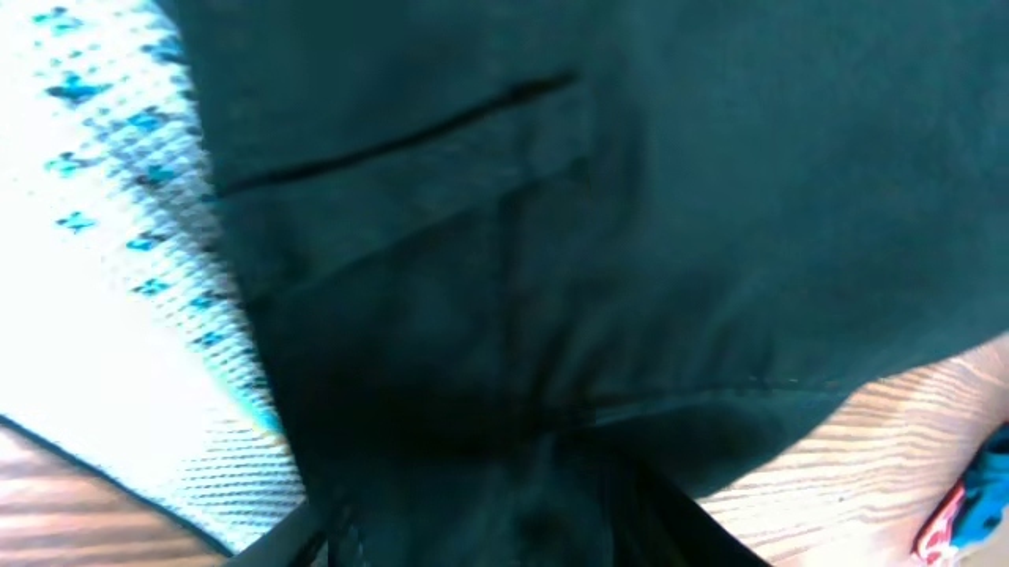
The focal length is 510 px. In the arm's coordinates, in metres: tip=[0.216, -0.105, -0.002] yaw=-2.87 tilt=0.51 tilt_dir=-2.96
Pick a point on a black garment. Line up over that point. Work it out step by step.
Black garment: at (615, 219)
Spot straight below the gripper: (474, 426)
Error right in the picture ≈ 0.032 m
Error up in the picture ≈ 0.038 m
Picture right, in the arm's axes = (cos(yaw), sin(yaw)) = (cos(-2.87), sin(-2.87)) = (-0.963, -0.268)
Picture up, in the arm's axes = (-sin(yaw), cos(yaw)) = (0.268, -0.963)
Move = error right × picture right + error up × picture up = 0.032 × (-0.963, -0.268) + 0.038 × (0.268, -0.963) = (-0.021, -0.045) m
Goal = tip + move = (0.216, -0.105) + (-0.021, -0.045) = (0.195, -0.150) m
Distance to move = √((-0.021)² + (-0.045)²) = 0.050 m
Lined up before moving (within 0.02 m)? 0.050 ≥ 0.02, so no
